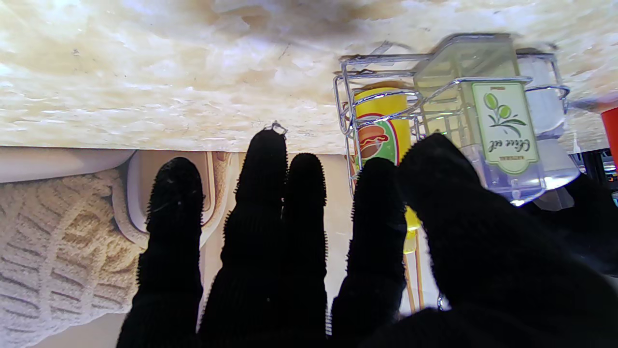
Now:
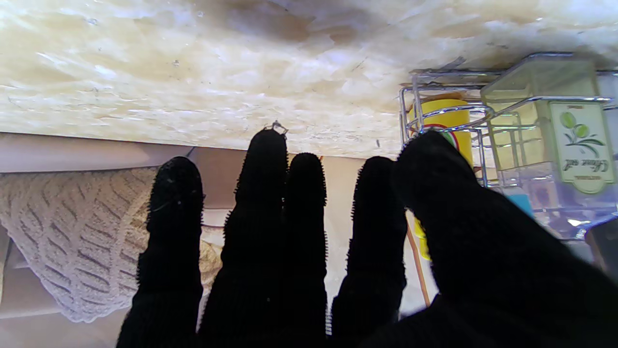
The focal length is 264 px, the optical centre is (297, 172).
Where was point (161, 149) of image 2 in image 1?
[97, 154]
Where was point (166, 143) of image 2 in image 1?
[103, 148]
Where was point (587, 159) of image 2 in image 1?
[510, 140]
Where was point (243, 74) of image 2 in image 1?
[160, 64]
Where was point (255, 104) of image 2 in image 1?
[187, 99]
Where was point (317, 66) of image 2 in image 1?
[240, 54]
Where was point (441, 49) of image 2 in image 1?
[365, 32]
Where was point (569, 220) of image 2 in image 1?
hidden
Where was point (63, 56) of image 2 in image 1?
out of view
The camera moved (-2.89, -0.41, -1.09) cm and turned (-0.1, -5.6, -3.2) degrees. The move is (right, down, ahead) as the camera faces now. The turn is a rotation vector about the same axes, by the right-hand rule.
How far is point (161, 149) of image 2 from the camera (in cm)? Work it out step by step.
Match in image 1: (97, 154)
Lens distortion: small
With the camera's turn undone = (97, 154) rotated by (0.1, 5.6, 3.2) degrees = (136, 145)
Parallax in x = 136 − 161 = -25 px
Pixels from centre = 136 − 297 = -161 px
Depth = (focal length × move right − pixels from centre × move ahead) / parallax = (264 × (-2.89) − (-161) × (-1.09)) / (-25) = (-762.96 − 175.49) / (-25) = -938.45 / (-25) = 37.5 cm
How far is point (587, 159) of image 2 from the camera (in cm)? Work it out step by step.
Match in image 1: (510, 140)
Lens distortion: too large to triangulate
Estimated depth ≈ 14.6 cm
